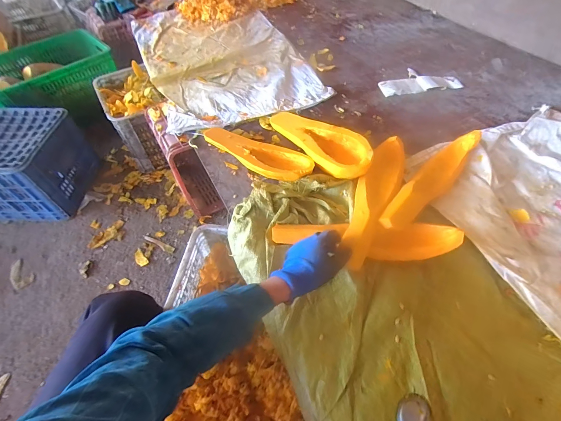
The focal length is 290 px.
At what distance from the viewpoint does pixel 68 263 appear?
1.04 metres

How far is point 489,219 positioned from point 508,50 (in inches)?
36.12

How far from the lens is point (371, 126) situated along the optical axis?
87.7 centimetres

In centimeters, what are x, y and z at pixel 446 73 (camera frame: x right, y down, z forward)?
(59.2, -48.6, 102.5)

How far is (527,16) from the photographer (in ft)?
3.54

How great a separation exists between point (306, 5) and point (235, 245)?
1.38m

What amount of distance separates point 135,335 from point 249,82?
949 millimetres

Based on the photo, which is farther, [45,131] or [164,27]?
[164,27]

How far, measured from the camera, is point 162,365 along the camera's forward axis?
1.014 feet

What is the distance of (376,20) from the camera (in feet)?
4.30

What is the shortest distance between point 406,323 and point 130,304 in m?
0.48

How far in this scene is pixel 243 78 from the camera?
3.528 ft

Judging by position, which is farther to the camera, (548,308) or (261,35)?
(261,35)

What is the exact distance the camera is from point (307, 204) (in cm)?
68.1

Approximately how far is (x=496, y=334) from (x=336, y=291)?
280 millimetres

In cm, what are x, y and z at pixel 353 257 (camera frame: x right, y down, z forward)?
(14.5, 9.4, 57.5)

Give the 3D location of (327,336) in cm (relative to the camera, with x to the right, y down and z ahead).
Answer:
(8.5, 22.7, 52.2)

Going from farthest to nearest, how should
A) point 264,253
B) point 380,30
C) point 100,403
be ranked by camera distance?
point 380,30 > point 264,253 > point 100,403

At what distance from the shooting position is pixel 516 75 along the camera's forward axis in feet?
3.29

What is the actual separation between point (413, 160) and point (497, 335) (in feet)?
1.44

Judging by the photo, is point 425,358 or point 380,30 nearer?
point 425,358

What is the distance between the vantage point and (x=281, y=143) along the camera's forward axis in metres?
0.86

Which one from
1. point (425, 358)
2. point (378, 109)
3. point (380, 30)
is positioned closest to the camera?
point (425, 358)
